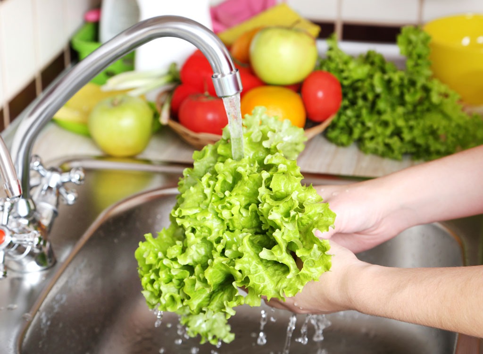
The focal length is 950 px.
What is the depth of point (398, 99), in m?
1.193
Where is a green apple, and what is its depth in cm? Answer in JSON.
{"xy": [283, 55], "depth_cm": 114.8}
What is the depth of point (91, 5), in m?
1.374
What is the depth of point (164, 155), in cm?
118.5
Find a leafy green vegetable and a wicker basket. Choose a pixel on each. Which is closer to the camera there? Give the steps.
Leafy green vegetable: at (237, 231), depth ~ 85.6 cm
Wicker basket: at (215, 138), depth ~ 111.7 cm
Depths: 85.6 < 111.7
Answer: leafy green vegetable
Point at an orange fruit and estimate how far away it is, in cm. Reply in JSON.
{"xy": [276, 103], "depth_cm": 112.7}
